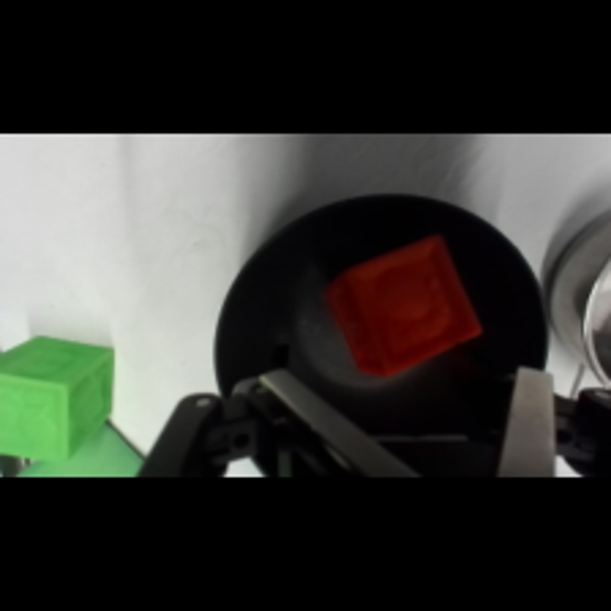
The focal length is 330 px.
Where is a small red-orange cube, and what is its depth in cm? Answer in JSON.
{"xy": [399, 309], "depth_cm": 16.6}
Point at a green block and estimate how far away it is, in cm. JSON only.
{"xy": [53, 394], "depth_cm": 19.4}
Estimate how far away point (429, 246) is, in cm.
16.4
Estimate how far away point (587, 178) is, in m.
0.21
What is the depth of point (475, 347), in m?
0.22
